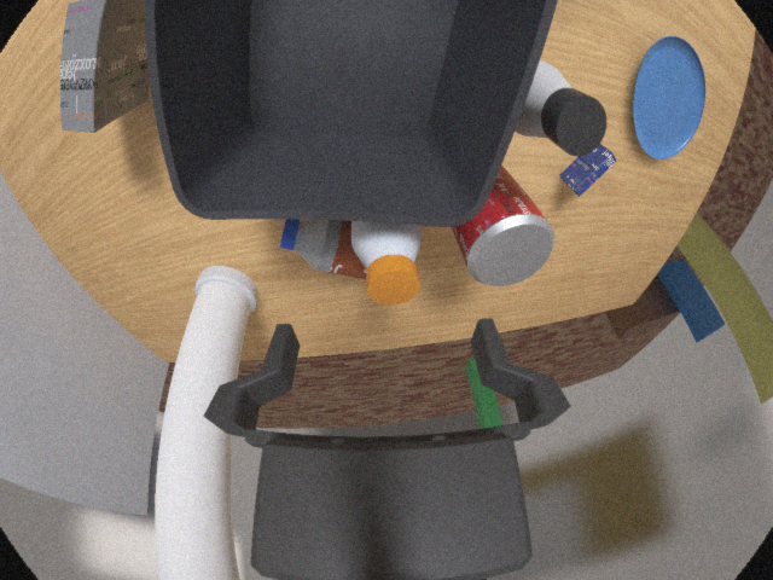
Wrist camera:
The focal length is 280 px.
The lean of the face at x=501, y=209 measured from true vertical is 0°.
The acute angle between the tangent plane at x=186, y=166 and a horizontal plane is 90°.
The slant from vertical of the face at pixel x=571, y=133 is 90°.
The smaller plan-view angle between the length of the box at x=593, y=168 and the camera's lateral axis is 56°.
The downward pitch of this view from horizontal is 39°.
